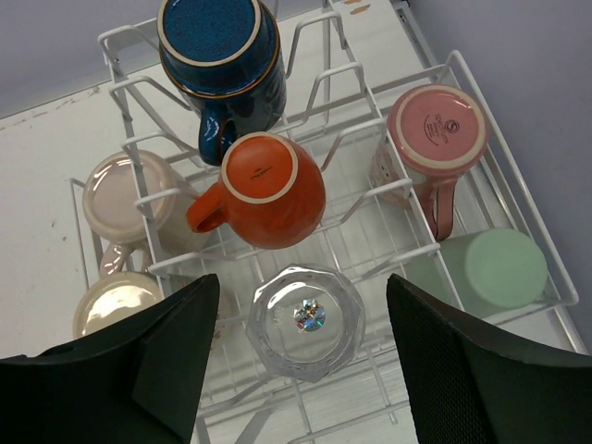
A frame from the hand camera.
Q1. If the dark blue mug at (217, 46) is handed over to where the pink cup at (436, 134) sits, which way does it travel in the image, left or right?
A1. right

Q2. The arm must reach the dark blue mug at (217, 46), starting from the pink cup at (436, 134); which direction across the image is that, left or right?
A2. left

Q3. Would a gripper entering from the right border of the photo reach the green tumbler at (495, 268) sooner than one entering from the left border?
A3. yes

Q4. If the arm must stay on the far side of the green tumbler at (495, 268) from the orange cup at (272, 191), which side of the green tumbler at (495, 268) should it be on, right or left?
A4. right

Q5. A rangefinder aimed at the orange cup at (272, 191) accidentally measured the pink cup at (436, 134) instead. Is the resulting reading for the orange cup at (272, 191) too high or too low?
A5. too high

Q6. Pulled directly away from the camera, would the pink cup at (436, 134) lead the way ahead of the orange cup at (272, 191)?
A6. yes

